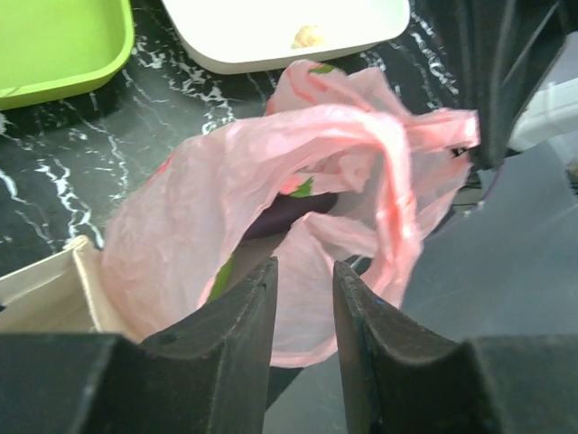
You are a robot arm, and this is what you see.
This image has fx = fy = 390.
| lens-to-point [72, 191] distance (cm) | 46.6 |
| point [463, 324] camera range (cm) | 62.9 |
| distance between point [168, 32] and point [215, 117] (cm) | 13.0 |
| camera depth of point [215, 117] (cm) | 53.7 |
